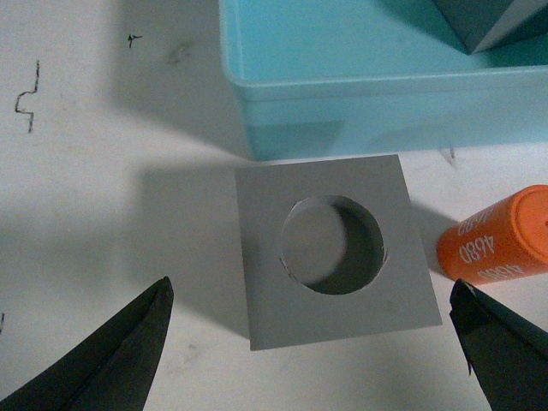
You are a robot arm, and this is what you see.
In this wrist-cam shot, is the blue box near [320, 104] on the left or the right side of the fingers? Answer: right
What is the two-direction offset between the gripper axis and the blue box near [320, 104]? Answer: right: 1.7 cm, up: 2.5 cm
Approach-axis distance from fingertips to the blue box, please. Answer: 11.7 cm
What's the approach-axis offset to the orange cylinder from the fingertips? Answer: 7.3 cm
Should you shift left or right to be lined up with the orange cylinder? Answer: right
